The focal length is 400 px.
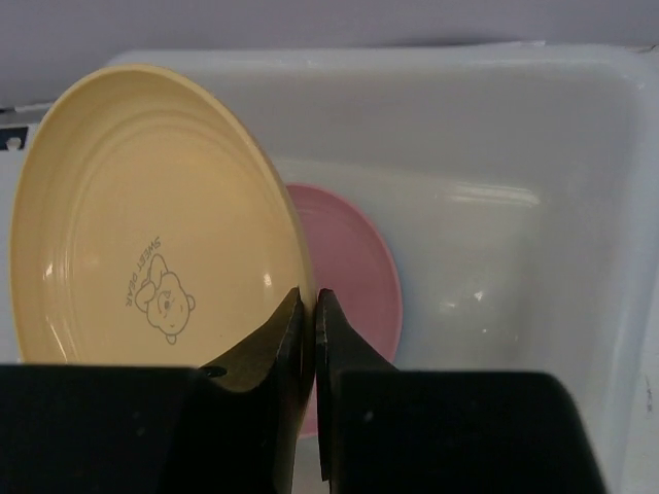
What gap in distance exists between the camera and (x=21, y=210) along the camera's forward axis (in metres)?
0.21

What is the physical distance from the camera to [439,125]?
267 mm

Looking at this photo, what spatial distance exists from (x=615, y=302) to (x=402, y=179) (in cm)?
20.5

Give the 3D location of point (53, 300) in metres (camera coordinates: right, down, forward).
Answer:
(-0.149, 0.025, 0.214)

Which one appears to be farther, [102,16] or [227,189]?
[102,16]

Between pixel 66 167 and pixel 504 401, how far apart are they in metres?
0.23

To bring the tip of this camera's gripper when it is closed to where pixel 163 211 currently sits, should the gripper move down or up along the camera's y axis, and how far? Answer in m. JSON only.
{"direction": "up", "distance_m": 0.036}

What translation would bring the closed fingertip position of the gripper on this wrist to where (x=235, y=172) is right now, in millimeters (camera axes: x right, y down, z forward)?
(-33, -50, 19)

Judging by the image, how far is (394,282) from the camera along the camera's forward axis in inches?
12.26

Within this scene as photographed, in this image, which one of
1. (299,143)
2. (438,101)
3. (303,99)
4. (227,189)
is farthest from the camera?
(299,143)

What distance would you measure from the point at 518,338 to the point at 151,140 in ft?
0.88

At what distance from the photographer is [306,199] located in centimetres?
34.6

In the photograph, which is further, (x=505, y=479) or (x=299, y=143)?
(x=299, y=143)

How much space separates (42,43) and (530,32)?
1.509 feet

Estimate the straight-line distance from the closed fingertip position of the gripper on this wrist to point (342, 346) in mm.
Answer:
60

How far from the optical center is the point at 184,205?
18.2cm

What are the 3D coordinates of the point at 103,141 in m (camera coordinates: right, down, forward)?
(-0.111, -0.055, 0.196)

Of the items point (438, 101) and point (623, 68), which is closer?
point (623, 68)

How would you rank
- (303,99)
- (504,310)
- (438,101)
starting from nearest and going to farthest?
(438,101), (303,99), (504,310)

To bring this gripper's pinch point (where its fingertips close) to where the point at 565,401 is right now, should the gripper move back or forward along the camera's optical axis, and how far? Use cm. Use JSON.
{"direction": "back", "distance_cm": 11.5}

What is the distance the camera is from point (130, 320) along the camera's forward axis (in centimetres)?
19.8

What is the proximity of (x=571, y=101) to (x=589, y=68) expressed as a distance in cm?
1.6

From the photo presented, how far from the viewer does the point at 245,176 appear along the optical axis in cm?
16.5

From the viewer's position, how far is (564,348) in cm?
21.4

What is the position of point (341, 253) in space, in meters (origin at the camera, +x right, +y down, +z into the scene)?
(0.010, 0.000, 0.337)

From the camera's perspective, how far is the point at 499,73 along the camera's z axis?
0.22 meters

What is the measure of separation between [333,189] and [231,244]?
0.22 metres
